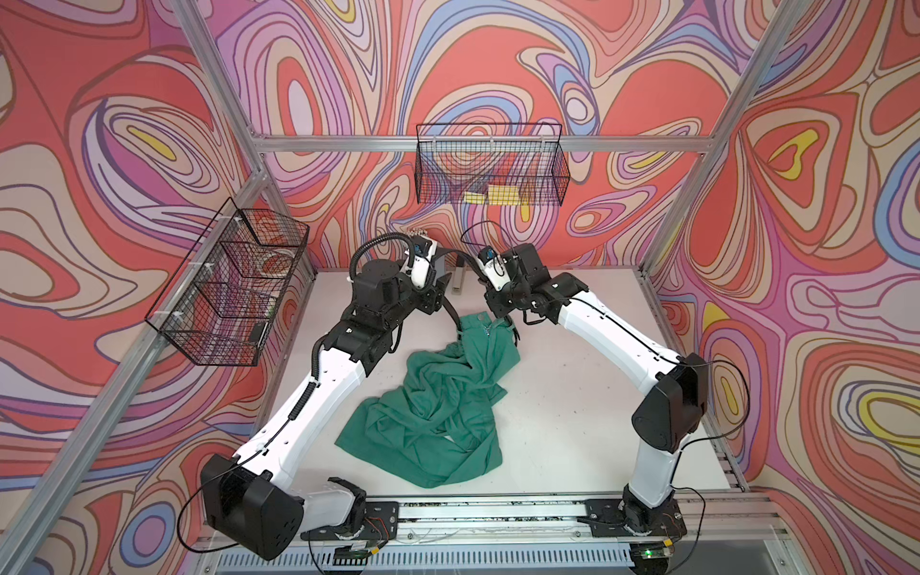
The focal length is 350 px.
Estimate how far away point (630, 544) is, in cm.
72.6
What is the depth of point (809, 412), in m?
0.678
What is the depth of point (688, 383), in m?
0.487
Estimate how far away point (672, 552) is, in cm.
70.8
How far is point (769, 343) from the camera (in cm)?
76.6
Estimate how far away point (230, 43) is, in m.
0.756
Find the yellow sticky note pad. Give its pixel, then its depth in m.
(496, 199), 0.854 m
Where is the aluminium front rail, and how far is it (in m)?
(721, 518), 0.766 m
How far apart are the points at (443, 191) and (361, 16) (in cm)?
43.4
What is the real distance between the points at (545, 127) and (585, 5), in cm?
24.8
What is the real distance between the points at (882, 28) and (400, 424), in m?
1.126
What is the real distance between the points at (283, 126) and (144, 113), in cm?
31.7
